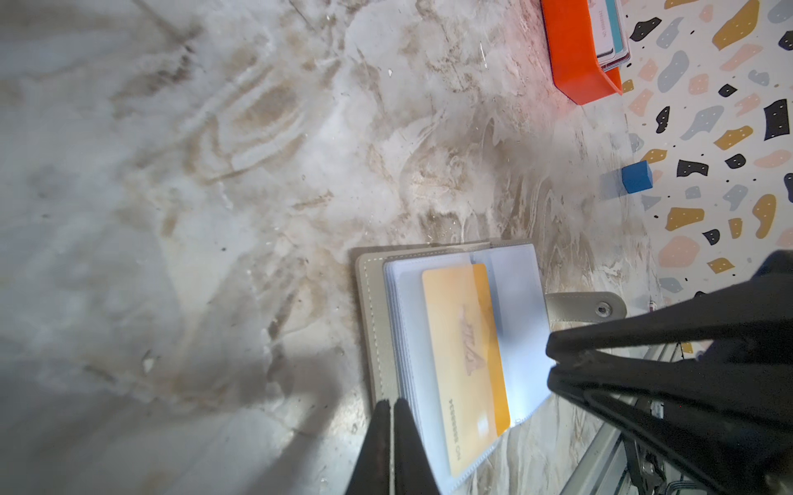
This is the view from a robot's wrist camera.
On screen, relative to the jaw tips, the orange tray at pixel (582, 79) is higher.
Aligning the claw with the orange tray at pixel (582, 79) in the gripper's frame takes 20 centimetres to the right and 11 centimetres up.
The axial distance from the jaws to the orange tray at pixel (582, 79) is 27 centimetres.
